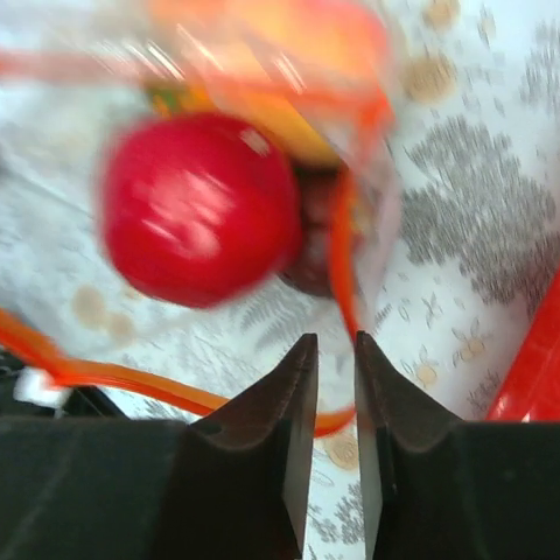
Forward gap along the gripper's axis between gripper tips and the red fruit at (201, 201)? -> about 2.6 centimetres
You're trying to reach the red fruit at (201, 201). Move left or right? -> left
